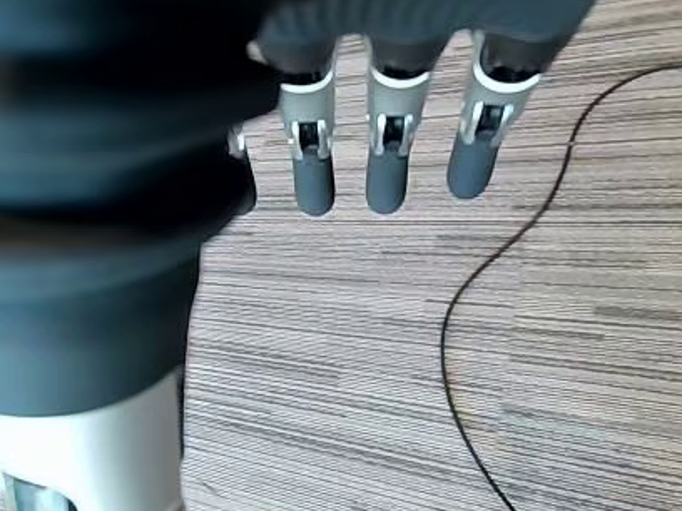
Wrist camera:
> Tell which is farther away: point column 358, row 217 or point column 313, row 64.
point column 358, row 217
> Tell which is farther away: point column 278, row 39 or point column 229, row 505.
point column 229, row 505
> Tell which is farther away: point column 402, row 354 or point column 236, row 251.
point column 236, row 251
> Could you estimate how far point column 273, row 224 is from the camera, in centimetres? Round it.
84 cm
